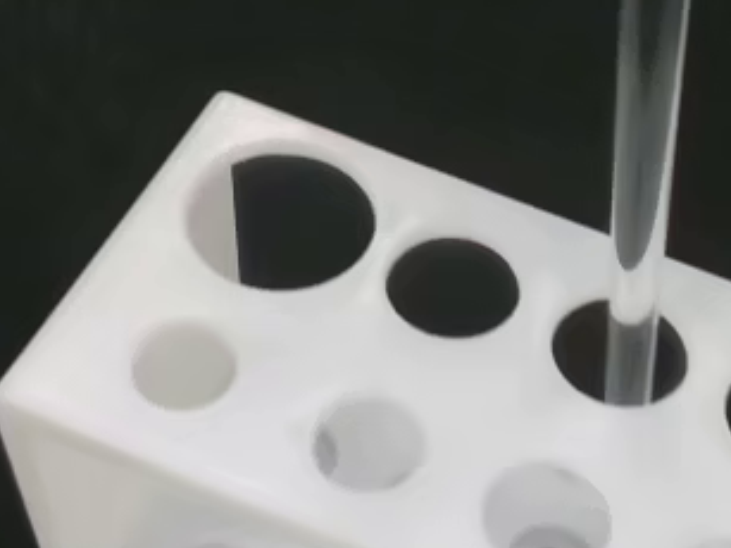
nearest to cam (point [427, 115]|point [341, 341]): point [341, 341]
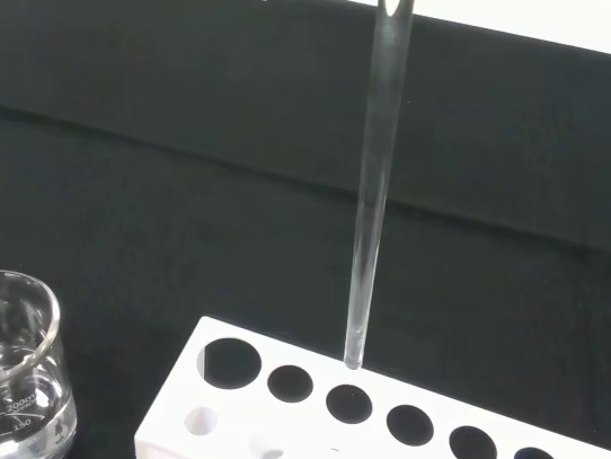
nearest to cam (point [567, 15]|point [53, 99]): point [53, 99]
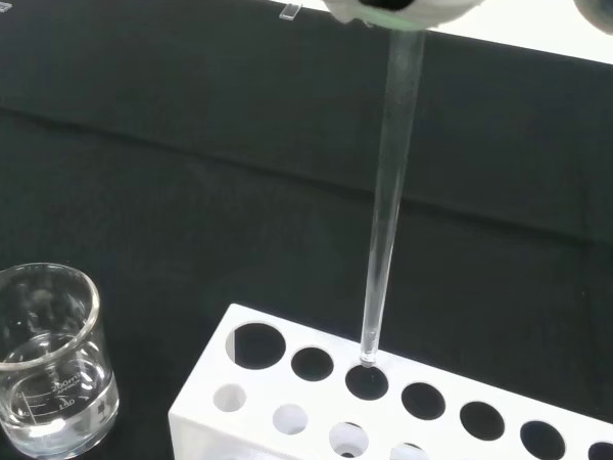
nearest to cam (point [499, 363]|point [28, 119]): point [499, 363]
